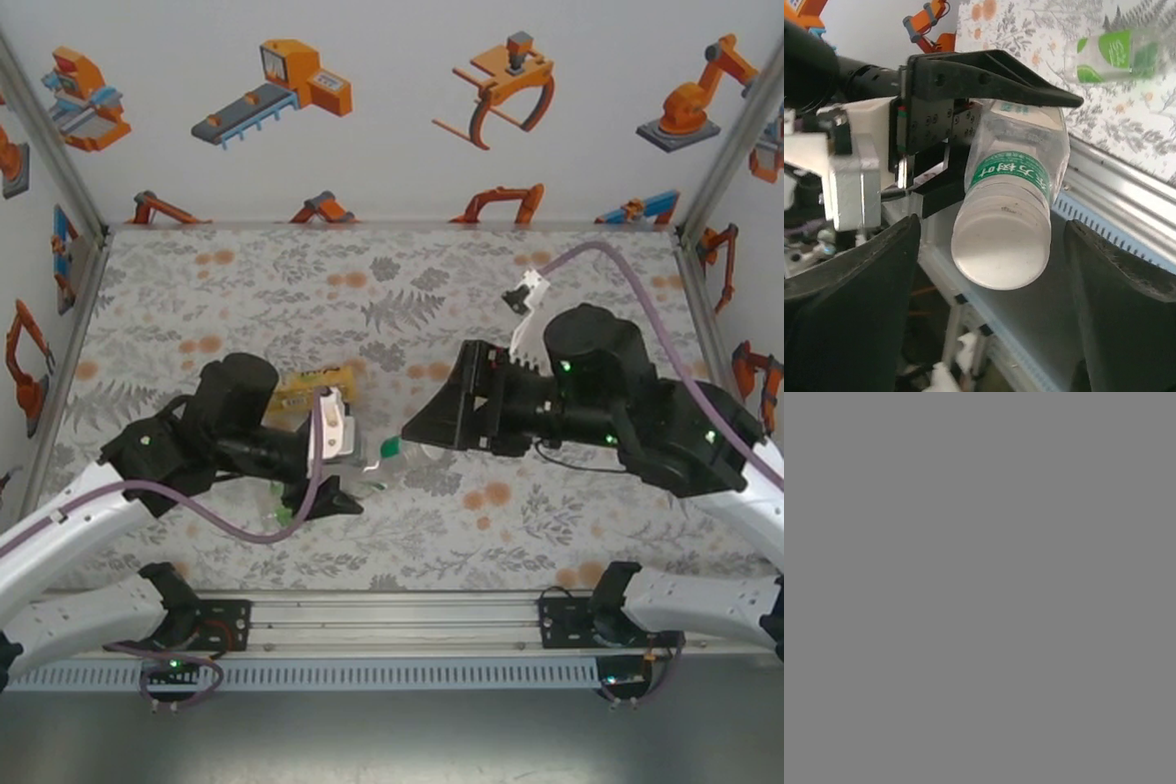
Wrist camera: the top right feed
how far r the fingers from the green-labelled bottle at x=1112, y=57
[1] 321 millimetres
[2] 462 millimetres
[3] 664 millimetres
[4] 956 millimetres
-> 1
